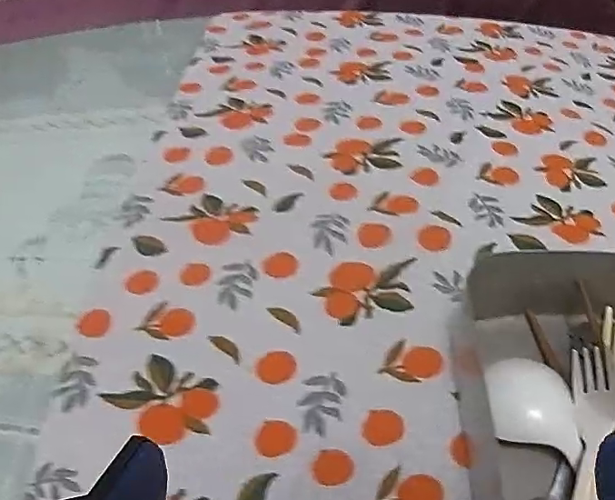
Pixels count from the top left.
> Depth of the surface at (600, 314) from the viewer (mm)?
299
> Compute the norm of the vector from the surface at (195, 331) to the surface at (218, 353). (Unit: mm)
21
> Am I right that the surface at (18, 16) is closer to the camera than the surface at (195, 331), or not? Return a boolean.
False
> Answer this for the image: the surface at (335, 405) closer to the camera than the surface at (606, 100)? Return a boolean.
True
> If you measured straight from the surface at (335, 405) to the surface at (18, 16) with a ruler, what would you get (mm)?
1210
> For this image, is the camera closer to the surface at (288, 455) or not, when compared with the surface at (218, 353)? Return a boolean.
True
